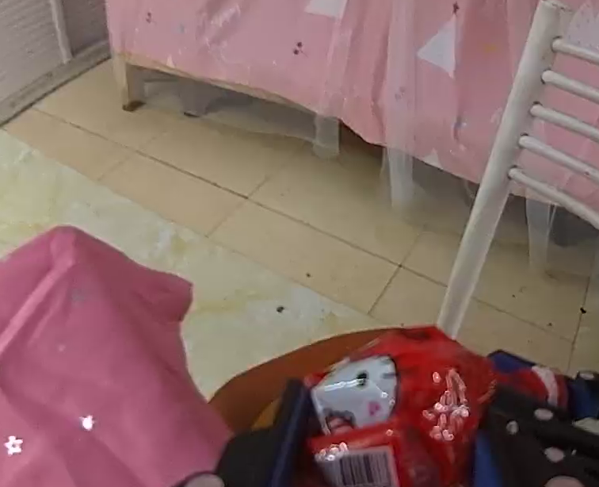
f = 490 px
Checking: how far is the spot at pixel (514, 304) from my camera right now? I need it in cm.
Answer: The depth is 117.4 cm.
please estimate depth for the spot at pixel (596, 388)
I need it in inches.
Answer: The spot at pixel (596, 388) sits about 6.9 in away.
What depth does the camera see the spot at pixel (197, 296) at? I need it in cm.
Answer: 122.2 cm or so.
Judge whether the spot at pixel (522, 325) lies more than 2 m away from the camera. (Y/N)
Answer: N.
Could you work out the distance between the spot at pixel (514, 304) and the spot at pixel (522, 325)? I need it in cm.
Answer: 6.7 cm
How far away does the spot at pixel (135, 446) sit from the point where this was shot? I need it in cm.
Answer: Estimated at 19.3 cm.
